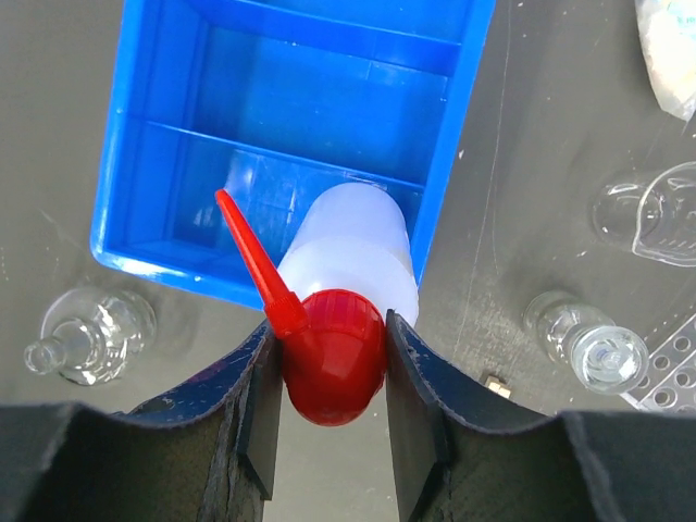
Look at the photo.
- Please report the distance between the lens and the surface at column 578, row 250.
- 30.8 cm
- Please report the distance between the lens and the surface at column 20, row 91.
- 33.9 cm
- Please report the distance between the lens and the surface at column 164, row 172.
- 30.1 cm
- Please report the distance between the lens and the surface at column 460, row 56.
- 22.0 cm
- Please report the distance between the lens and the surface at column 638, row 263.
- 30.5 cm
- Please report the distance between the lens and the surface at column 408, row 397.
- 9.2 cm
